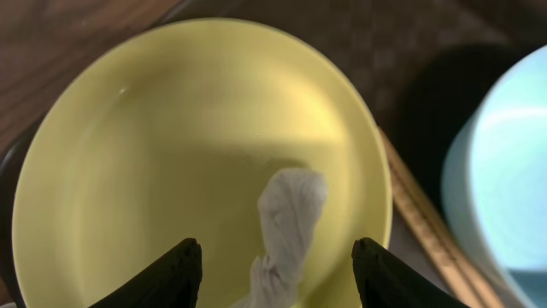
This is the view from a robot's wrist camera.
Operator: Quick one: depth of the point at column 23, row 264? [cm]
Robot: around 13.1cm
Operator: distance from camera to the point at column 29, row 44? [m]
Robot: around 0.193m
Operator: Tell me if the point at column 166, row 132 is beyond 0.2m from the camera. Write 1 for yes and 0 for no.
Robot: 0
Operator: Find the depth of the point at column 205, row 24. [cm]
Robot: around 14.9cm
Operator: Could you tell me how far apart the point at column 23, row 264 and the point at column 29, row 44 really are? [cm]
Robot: around 15.3cm
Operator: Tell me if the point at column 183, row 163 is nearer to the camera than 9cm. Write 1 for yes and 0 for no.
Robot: 0
